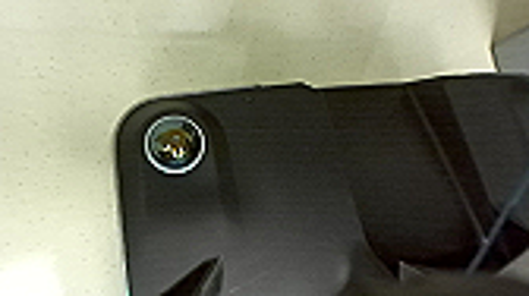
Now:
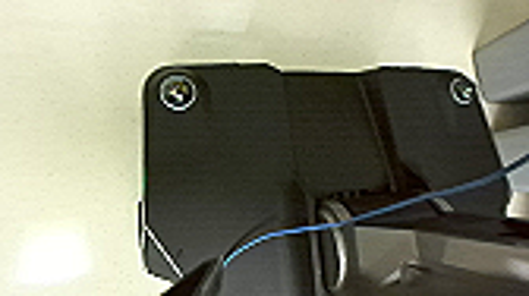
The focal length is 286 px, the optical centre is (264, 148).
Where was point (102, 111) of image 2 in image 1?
[53, 153]
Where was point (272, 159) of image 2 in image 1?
[331, 235]
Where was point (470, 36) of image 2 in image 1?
[486, 28]
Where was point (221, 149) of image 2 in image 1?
[253, 229]
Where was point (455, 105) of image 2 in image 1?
out of view
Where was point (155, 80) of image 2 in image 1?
[133, 124]
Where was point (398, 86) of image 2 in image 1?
[471, 102]
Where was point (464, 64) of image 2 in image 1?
[483, 58]
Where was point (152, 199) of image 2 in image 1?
out of view
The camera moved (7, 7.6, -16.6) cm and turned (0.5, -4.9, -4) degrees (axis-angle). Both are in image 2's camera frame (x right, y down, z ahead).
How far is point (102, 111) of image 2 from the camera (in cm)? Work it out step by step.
Same point in image 1: (53, 153)
Lens distortion: small
Without the rotation = (53, 153) rotated by (-0.5, 4.9, 4) degrees = (89, 142)
Disparity in y = 142 - 111 = 31 px
Pixels from centre = 142 - 148 = -6 px
Depth = (focal length · move down - pixels from centre · move ahead) / disparity = (286 · 7.6 - (-6) · (-16.6)) / 31 = (2173.6 - 99.6) / 31 = 2074 / 31 = 66.9 cm
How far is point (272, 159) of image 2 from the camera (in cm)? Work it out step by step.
Same point in image 1: (331, 235)
Lens distortion: small
Without the rotation = (331, 235) rotated by (-0.5, 4.9, 4) degrees = (351, 245)
Disparity in y = 245 - 159 = 86 px
Pixels from centre = 245 - 148 = 97 px
Depth = (focal length · move down - pixels from centre · move ahead) / disparity = (286 · 7.6 - 97 · (-16.6)) / 86 = (2173.6 - (-1610.2)) / 86 = 3783.8 / 86 = 44.0 cm
